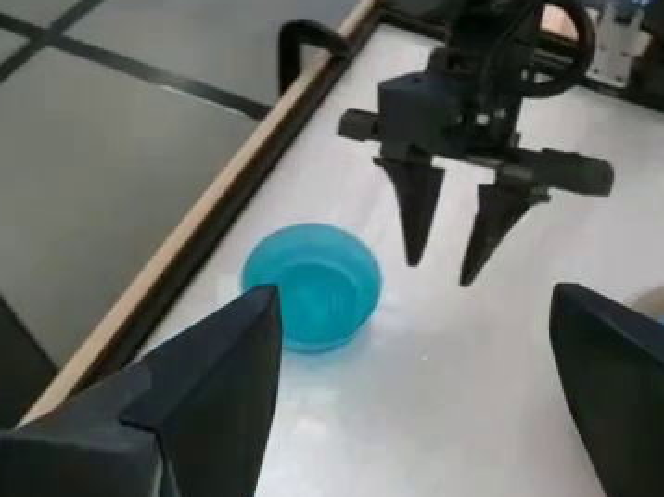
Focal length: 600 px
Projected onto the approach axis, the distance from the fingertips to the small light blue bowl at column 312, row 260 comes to 39 cm.
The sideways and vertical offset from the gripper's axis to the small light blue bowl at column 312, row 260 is 6 cm left and 17 cm down.
